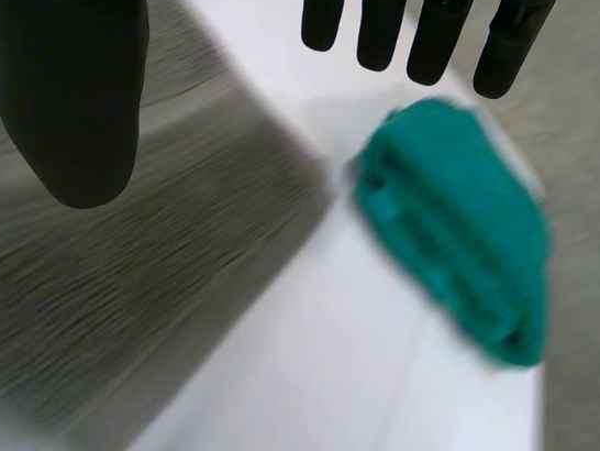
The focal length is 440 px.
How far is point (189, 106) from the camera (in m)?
0.245
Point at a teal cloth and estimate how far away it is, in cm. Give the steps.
Pixel: (444, 204)
Opposite edges: (387, 119), (543, 344)
Size in pixels = sqrt((543 - 387)^2 + (344 - 119)^2) = 274 px
Actual size: about 17.6 cm
Depth = focal length * actual size / size in pixels = 440 * 17.6 / 274 = 28.3 cm
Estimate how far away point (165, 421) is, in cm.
16.0
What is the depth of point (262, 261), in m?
0.225
